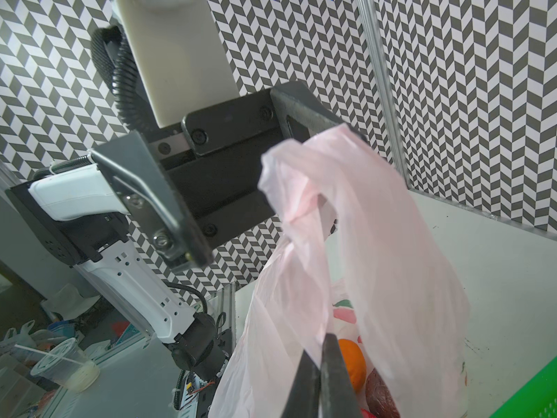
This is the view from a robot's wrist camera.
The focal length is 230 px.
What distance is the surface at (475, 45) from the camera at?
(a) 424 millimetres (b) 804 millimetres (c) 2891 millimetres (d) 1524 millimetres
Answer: a
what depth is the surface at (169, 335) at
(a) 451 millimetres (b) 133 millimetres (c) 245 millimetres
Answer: a
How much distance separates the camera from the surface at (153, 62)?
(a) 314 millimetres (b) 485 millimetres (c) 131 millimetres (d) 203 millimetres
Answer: c
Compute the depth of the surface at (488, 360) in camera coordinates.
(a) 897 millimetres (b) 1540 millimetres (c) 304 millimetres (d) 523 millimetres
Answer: c
